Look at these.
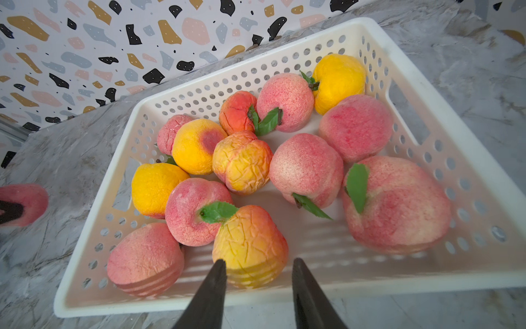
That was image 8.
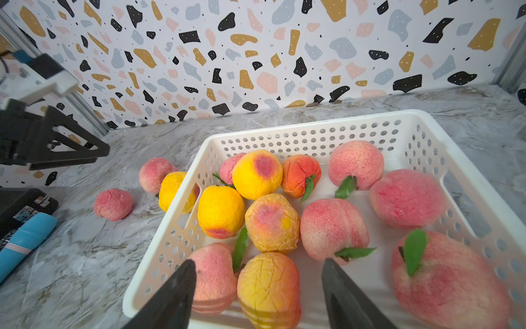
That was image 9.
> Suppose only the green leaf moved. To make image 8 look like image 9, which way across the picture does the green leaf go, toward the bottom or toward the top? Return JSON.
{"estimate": "toward the bottom"}
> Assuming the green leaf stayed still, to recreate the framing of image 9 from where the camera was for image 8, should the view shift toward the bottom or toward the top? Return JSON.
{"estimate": "toward the top"}
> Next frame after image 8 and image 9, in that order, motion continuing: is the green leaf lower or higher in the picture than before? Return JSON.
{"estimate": "lower"}
